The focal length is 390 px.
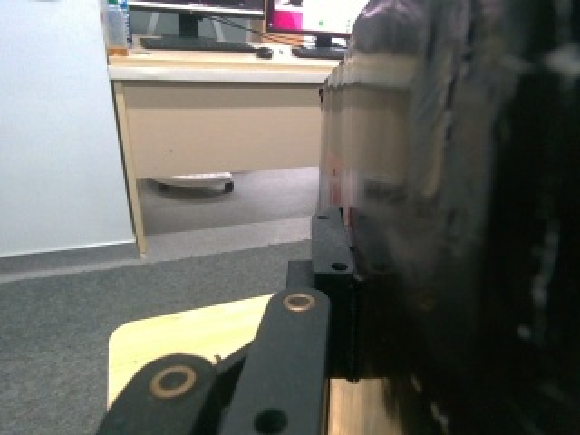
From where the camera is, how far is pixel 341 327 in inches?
3.52

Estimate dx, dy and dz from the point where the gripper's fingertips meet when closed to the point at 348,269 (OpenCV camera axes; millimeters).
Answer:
(-3, 4, -25)

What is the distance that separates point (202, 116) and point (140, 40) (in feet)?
1.249

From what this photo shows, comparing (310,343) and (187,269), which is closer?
(310,343)

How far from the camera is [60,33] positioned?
1.152 metres

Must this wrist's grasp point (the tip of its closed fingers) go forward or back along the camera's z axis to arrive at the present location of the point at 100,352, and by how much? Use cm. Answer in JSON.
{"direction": "forward", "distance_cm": 105.5}

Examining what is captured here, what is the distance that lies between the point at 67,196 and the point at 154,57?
0.561 meters

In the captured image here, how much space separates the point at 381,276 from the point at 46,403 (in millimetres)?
1224

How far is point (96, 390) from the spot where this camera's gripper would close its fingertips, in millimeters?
1172

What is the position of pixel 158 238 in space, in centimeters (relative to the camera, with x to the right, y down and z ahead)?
(-54.9, 8.8, 168.4)

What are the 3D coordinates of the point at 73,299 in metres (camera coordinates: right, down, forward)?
(-0.719, 0.275, 1.345)

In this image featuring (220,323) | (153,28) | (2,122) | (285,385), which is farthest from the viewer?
(153,28)

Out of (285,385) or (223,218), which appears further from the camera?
(223,218)

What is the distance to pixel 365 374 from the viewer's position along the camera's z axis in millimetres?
91

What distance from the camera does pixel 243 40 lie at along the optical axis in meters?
1.712

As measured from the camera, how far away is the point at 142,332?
0.459 meters

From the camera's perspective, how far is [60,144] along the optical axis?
1296 millimetres

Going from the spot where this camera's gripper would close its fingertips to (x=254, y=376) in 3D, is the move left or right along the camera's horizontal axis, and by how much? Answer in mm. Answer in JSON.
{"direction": "left", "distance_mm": 21}

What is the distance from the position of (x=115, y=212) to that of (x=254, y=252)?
0.546 m

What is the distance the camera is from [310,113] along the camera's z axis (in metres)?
1.539

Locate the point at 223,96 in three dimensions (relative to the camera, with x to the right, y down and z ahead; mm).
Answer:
(-231, -425, 1401)

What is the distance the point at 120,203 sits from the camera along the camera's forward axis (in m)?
1.453

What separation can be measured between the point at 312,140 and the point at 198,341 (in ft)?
4.114

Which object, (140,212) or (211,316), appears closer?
(211,316)

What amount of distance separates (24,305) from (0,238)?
0.838 feet

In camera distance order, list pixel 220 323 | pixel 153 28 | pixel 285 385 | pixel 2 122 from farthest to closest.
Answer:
1. pixel 153 28
2. pixel 2 122
3. pixel 220 323
4. pixel 285 385

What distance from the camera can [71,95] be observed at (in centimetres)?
123.6
